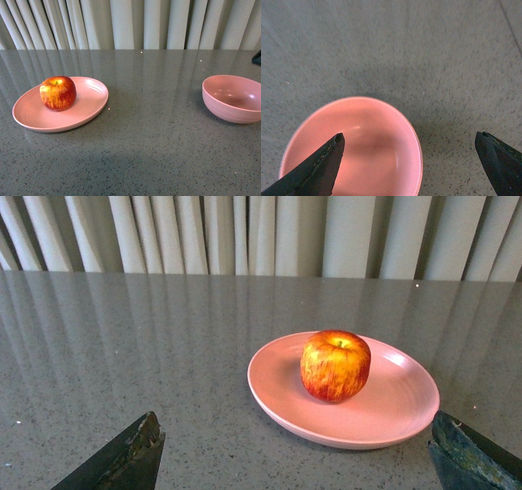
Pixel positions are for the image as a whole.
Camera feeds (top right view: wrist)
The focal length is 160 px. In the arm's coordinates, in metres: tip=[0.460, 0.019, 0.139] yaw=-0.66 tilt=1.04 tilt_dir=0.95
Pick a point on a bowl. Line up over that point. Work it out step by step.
Bowl: pixel (363, 122)
Spot straight below the gripper: (403, 162)
Error right in the picture: about -0.049 m
Error up in the picture: about 0.045 m
Picture right, in the arm's axes = (cos(yaw), sin(yaw)) = (cos(-0.66), sin(-0.66)) = (0.790, -0.613)
Picture up, in the arm's axes = (-sin(yaw), cos(yaw)) = (0.613, 0.790)
Move = error right * picture right + error up * picture up = -0.049 * (0.790, -0.613) + 0.045 * (0.613, 0.790) = (-0.011, 0.066) m
Target = tip + move = (0.460, 0.019) + (-0.011, 0.066) = (0.449, 0.085) m
Length of the move = sqrt((-0.011)^2 + 0.066^2) = 0.067 m
Lined up to begin with (within 0.02 m)? 0.067 >= 0.02, so no
